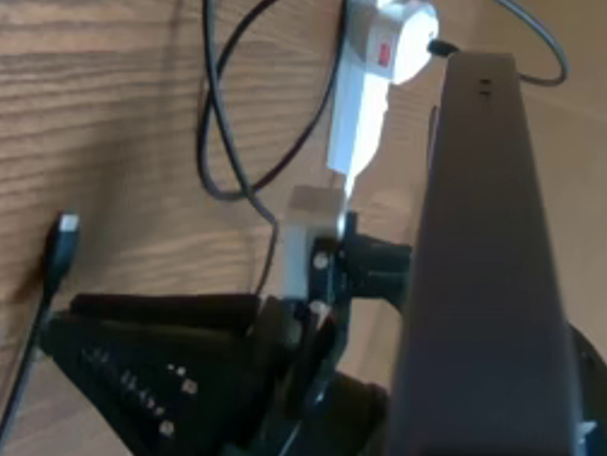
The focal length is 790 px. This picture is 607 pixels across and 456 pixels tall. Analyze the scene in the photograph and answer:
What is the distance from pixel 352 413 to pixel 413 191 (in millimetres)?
680

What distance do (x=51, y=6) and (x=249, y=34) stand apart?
0.161 metres

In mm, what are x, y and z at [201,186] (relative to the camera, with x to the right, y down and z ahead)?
(-55, -24, 454)

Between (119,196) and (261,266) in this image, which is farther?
(261,266)

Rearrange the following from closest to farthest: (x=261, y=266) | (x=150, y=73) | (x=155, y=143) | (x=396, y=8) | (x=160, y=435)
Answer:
(x=160, y=435) → (x=150, y=73) → (x=155, y=143) → (x=396, y=8) → (x=261, y=266)

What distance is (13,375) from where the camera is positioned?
0.362m

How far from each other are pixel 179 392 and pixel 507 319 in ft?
0.866

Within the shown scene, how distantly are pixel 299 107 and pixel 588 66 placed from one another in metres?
0.560

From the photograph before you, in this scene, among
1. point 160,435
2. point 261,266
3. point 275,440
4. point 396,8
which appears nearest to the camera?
point 275,440

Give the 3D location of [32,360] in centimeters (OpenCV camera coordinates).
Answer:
(-11.6, 5.7, 36.8)

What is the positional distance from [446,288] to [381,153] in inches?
28.57

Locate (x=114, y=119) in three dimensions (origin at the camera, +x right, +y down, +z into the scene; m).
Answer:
(-0.080, -0.048, 0.356)

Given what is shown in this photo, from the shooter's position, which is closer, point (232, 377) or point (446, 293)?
point (446, 293)

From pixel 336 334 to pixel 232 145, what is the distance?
16.2cm

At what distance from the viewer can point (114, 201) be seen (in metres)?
0.380

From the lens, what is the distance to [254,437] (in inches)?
12.26

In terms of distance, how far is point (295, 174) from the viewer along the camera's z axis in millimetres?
587

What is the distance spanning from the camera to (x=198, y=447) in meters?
0.320

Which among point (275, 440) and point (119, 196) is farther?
point (119, 196)

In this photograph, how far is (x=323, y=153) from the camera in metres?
0.623

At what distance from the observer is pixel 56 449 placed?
421 millimetres

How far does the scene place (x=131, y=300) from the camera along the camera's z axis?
35.6cm

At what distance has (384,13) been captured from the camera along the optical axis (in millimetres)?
542
